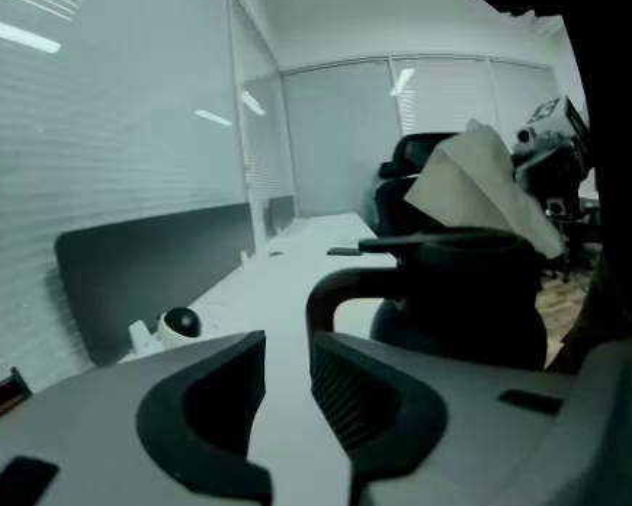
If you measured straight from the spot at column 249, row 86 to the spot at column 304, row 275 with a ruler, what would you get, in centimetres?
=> Around 106.7 cm.
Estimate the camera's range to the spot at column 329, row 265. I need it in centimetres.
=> Around 77.9 cm.
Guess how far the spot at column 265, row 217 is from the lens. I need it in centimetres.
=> Around 117.3 cm.
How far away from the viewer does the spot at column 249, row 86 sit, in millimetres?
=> Around 960 mm.
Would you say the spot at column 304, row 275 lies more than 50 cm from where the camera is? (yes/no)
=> Yes.
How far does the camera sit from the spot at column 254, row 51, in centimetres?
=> Around 103.1 cm.
